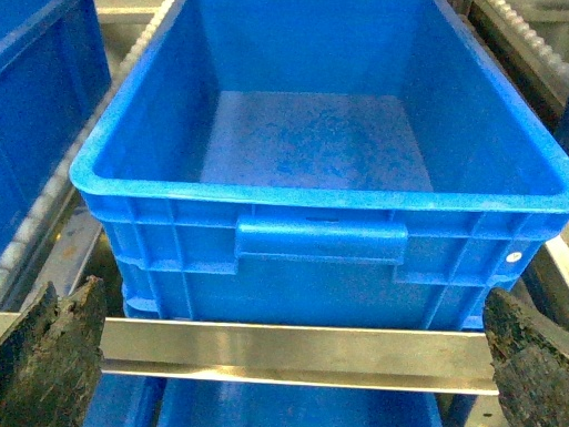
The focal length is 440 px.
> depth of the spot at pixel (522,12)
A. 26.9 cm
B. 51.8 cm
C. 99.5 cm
C
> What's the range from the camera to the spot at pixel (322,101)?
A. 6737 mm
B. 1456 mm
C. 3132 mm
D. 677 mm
D
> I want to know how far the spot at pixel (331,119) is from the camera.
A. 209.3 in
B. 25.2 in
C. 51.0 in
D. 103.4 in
B
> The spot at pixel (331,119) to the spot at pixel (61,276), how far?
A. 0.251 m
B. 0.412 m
B
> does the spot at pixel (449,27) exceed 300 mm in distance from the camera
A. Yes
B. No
A
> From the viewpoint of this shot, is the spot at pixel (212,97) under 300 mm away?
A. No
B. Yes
A
